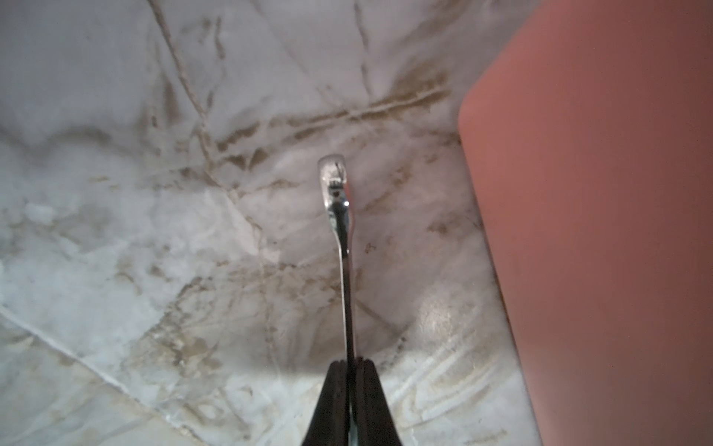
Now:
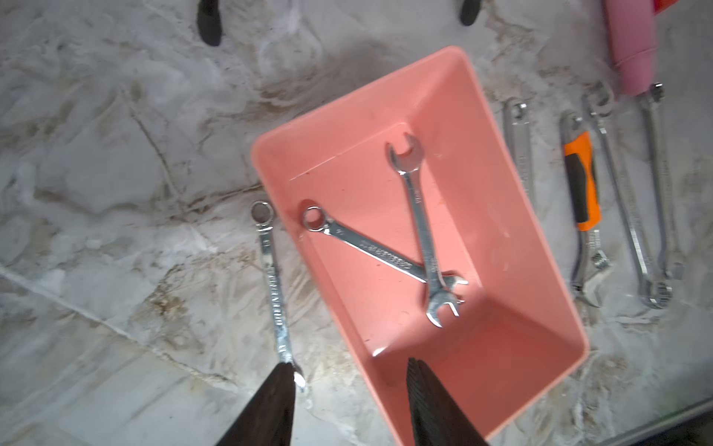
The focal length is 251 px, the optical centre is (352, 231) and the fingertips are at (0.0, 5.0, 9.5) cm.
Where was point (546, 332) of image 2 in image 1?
out of view
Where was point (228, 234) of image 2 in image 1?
[305, 225]
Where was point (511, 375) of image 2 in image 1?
out of view
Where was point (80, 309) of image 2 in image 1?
[39, 332]
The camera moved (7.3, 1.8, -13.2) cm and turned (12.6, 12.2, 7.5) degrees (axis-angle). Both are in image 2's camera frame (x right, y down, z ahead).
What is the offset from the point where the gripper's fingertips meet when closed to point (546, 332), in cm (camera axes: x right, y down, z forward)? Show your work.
Match in image 1: out of view, so can't triangulate
Depth ≈ 20.6 cm
Right of the camera ≈ 16.0 cm
Down from the camera ≈ 7.7 cm
Offset = (right, down, depth) - fingertips = (16.0, 7.7, 20.6) - (0.0, 5.0, 9.5) = (16.0, 2.7, 11.1) cm
Between the fingers? no
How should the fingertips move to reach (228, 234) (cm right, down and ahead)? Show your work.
Match in image 1: (305, 225)
Lens distortion: small
Without the rotation = (305, 225) rotated by (-12.6, -12.2, -7.5) degrees = (248, 293)
Parallax in y = 293 - 234 = 59 px
Pixels from centre = 293 - 231 = 62 px
Depth = (focal length * move down - pixels from centre * move ahead) / parallax = (251 * 1.8 - 62 * (-13.2)) / 59 = (451.8 - (-818.4)) / 59 = 1270.2 / 59 = 21.5 cm
Right of the camera = (x - centre x) * depth / focal length = (228 - 352) * 21.5 / 251 = -10.6 cm
Down from the camera = (y - centre y) * depth / focal length = (234 - 231) * 21.5 / 251 = 0.3 cm
Offset = (right, down, depth) - fingertips = (-10.6, 0.3, 21.5) - (0.0, 5.0, 9.5) = (-10.6, -4.7, 12.0) cm
Between the fingers? no
